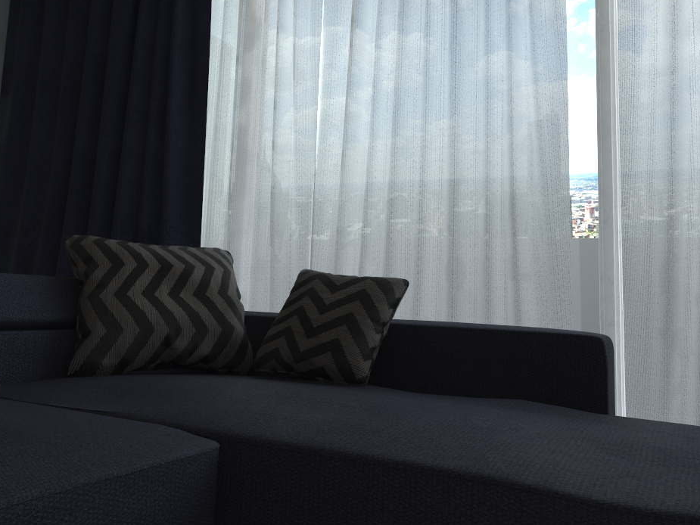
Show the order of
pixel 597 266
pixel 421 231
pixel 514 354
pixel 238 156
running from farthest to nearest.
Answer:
pixel 238 156
pixel 421 231
pixel 597 266
pixel 514 354

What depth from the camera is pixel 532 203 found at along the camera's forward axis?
8.53ft

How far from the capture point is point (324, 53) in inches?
120

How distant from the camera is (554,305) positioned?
2517 mm

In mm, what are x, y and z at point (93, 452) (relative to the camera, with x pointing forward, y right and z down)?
(1114, -418, 308)

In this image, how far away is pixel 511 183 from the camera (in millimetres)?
2570

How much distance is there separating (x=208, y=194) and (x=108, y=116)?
0.76 metres

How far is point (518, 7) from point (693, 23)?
0.65m

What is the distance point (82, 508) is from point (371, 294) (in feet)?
3.90

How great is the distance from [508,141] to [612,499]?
179 cm

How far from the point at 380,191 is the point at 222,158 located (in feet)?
2.89

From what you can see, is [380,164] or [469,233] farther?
[380,164]

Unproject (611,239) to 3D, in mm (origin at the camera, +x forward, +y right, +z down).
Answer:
(2508, 972, -88)

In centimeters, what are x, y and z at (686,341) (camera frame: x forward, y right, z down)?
(229, 113, 26)

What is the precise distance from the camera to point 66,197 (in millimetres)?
3687

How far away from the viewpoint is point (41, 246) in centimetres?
366

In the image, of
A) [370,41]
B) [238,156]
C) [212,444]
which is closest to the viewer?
[212,444]

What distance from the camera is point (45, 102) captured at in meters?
3.77

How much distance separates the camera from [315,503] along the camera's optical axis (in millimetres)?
1233

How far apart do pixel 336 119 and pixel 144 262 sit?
48.7 inches

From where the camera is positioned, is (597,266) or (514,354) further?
(597,266)

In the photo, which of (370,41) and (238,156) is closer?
(370,41)

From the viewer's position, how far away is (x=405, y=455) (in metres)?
1.19
